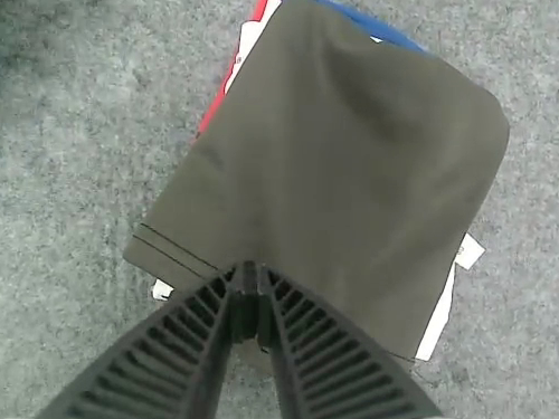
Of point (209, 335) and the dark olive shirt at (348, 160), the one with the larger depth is the dark olive shirt at (348, 160).
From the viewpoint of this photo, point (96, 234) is 28.3 cm away.
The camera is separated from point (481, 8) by 35.0 cm.
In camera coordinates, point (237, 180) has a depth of 25.1 cm.
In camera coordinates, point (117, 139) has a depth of 28.7 cm.
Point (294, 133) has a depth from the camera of 25.1 cm.
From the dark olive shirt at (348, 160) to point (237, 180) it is 5.6 cm.
